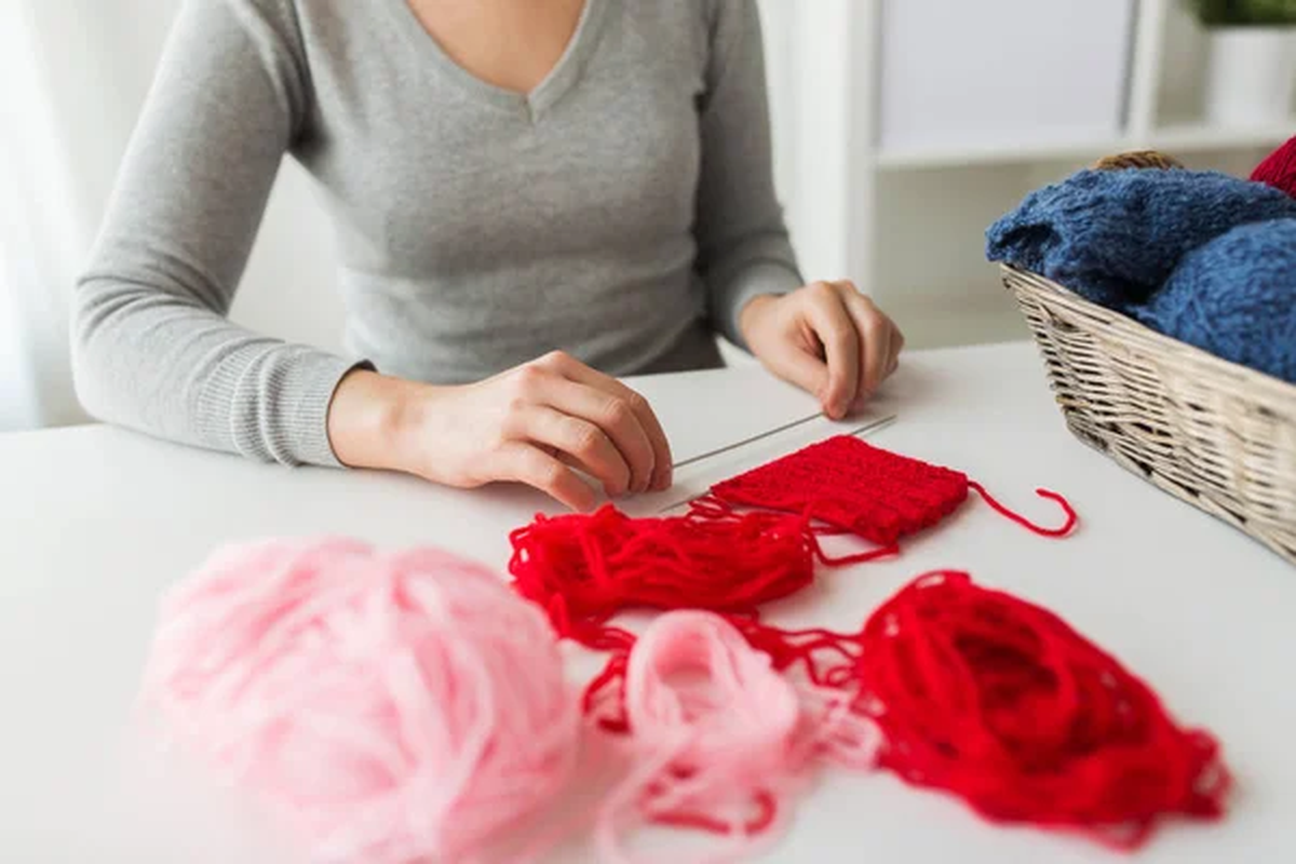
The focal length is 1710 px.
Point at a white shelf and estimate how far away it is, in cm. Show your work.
Location: (1085, 147)
Opposite edges: (878, 160), (1292, 130)
Span in pixels = √((1292 - 878)² + (160 - 130)²) = 415 px
Real span ≈ 34.6 cm
Depth = focal length × real span / span in pixels = 1710 × 34.6 / 415 = 142.6 cm
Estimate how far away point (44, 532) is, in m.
0.716
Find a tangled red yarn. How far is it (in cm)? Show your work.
Location: (996, 711)
Opposite edges: (616, 655), (1230, 780)
Span in pixels = √((1230 - 616)² + (780 - 655)²) = 627 px
Real span ≈ 20.2 cm
Depth = focal length × real span / span in pixels = 1710 × 20.2 / 627 = 55.1 cm
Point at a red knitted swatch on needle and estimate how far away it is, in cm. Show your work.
Location: (862, 491)
Opposite edges: (694, 504), (1074, 513)
Span in pixels = √((1074 - 694)² + (513 - 504)²) = 380 px
Real span ≈ 15.8 cm
Depth = focal length × real span / span in pixels = 1710 × 15.8 / 380 = 71.1 cm
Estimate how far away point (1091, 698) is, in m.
0.550
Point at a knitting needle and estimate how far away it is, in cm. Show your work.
Location: (765, 435)
Opposite edges: (657, 510), (897, 415)
Span in pixels = √((897 - 657)² + (510 - 415)²) = 258 px
Real span ≈ 12.1 cm
Depth = focal length × real span / span in pixels = 1710 × 12.1 / 258 = 80.2 cm
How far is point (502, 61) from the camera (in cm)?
94.4
